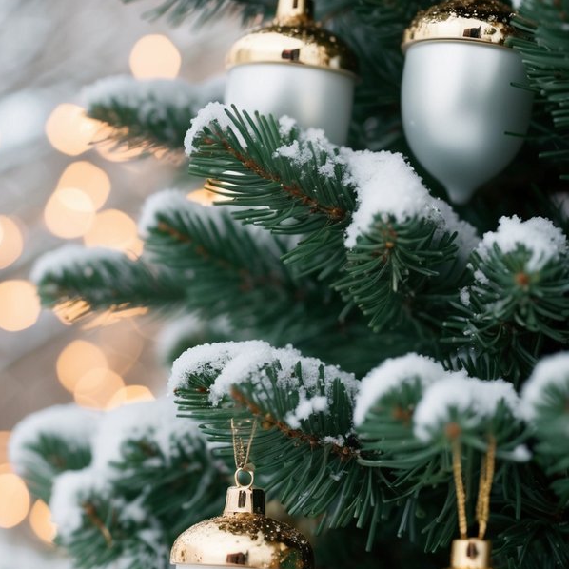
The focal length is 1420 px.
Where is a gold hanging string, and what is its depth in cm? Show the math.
Pixel: (480, 487)
Edge pixels: (480, 539), (489, 437)
Span in the image = sqrt((489 - 480)^2 + (539 - 437)^2) = 102 px
Actual span ≈ 3.1 cm
Distance = focal length * actual span / span in the image = 1420 * 3.1 / 102 = 43.2 cm
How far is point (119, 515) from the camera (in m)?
0.586
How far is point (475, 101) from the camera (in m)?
0.485
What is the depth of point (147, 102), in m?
0.618
